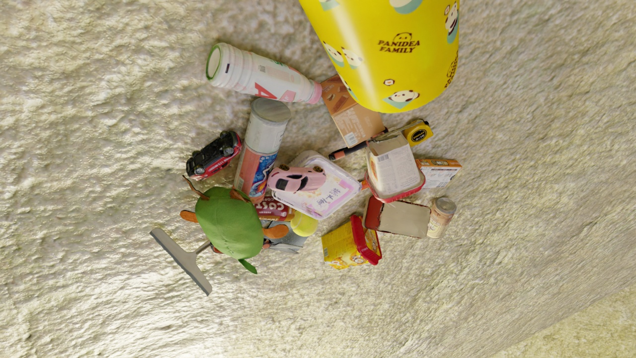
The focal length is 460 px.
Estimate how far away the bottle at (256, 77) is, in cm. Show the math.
Edge pixels: (206, 61), (321, 90)
Actual span ~ 19.5 cm
Apparent span = sqrt((321 - 206)**2 + (90 - 61)**2) = 119 px
Depth = focal length * actual span / apparent span = 460 * 19.5 / 119 = 75.4 cm
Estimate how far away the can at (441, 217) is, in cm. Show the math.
Edge pixels: (448, 198), (429, 237)
Actual span ~ 11.9 cm
Apparent span = sqrt((448 - 429)**2 + (237 - 198)**2) = 43 px
Depth = focal length * actual span / apparent span = 460 * 11.9 / 43 = 127.3 cm
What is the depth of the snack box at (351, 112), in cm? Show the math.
Edge pixels: (334, 75), (367, 139)
Actual span ~ 13.1 cm
Apparent span = sqrt((367 - 334)**2 + (139 - 75)**2) = 72 px
Depth = focal length * actual span / apparent span = 460 * 13.1 / 72 = 83.7 cm
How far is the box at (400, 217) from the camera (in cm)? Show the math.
Edge pixels: (364, 211), (429, 222)
Actual span ~ 16.0 cm
Apparent span = sqrt((429 - 364)**2 + (222 - 211)**2) = 66 px
Depth = focal length * actual span / apparent span = 460 * 16.0 / 66 = 111.5 cm
